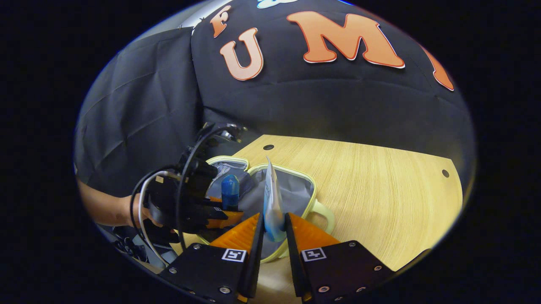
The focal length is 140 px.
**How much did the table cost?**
The photo can't tell.

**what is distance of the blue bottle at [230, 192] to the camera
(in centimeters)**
Close to 23.5 cm.

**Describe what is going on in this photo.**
A gripper with two jaws is holding a thin, pale object above a container with a greenish rim on a table. To the left, a hand in a dark glove with cables around it is near a blue item. Behind the table is a dark cloth-like backdrop with large letters on it.

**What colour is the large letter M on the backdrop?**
Orange.

